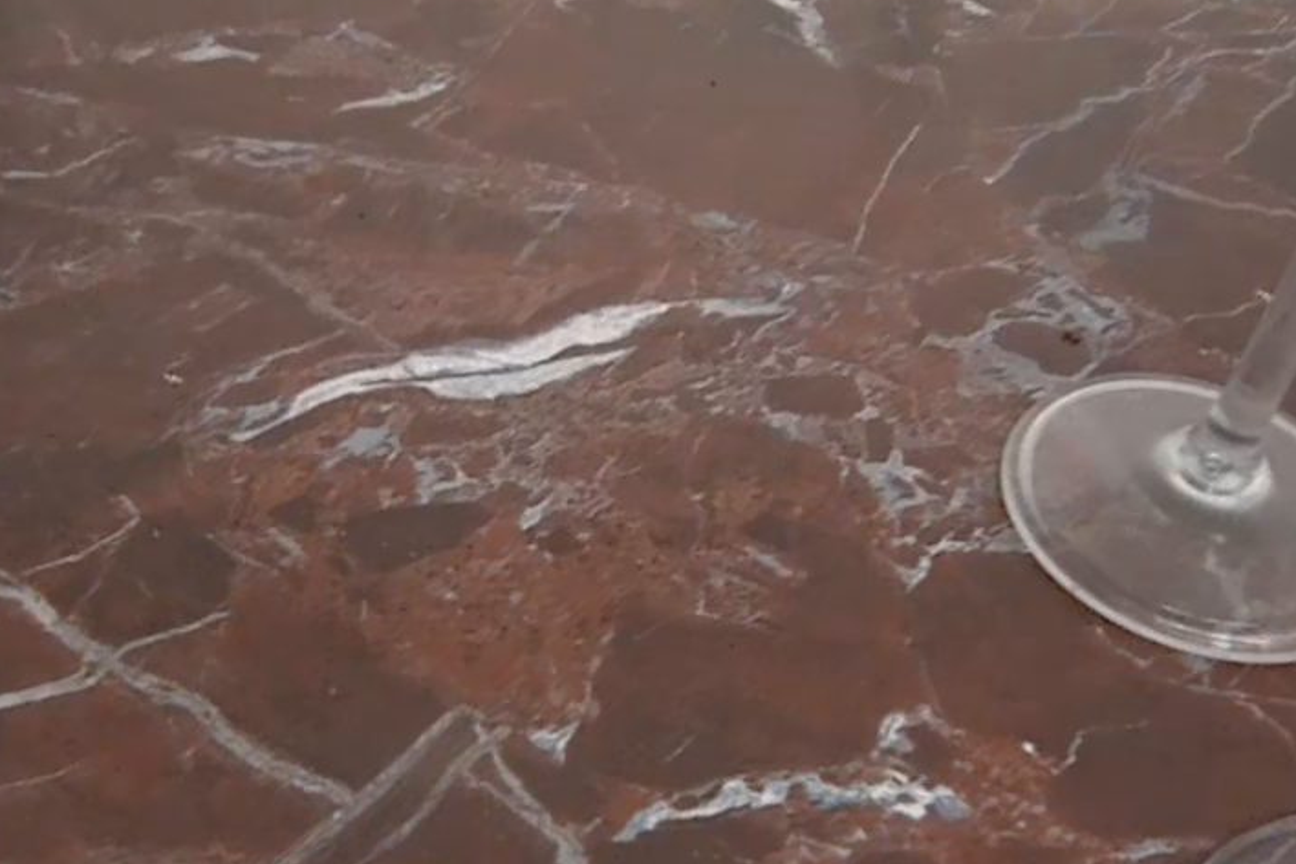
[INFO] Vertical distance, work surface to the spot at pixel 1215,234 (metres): 0.000
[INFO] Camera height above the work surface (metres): 0.168
